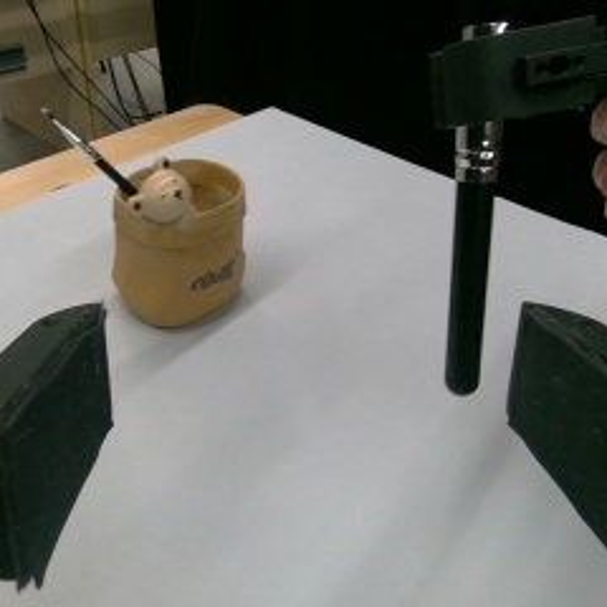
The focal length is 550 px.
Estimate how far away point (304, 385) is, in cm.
31.2
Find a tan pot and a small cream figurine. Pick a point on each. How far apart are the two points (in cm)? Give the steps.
Tan pot: pixel (180, 266), depth ≈ 31.2 cm
Small cream figurine: pixel (160, 201), depth ≈ 27.8 cm
Difference in the image plane ≈ 3.1 cm
Depth difference = 31.2 − 27.8 = 3.4 cm
Straight-line distance = √(difference in the image plane² + depth difference²) = √(3.1² + 3.4²) = 4.6 cm
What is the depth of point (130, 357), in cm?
32.2
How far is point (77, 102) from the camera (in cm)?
163.4
